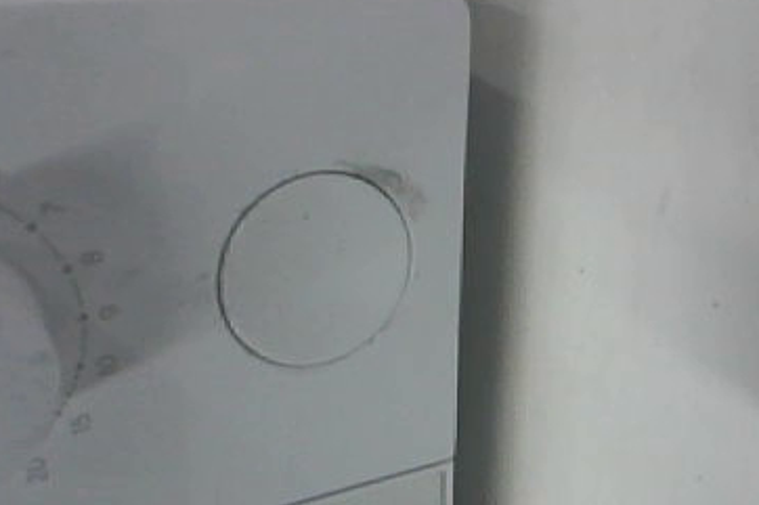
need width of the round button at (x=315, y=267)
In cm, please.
~3.6 centimetres

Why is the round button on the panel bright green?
The round button isn't green; it is pale grey like the panel around it.

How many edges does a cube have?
12 edges

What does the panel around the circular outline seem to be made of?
Smooth plastic or painted metal

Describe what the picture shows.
It shows a close-up of a pale grey control panel with a round button and part of a numbered dial, next to a plain pale surface.

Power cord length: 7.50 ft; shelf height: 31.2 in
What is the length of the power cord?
7.50 ft

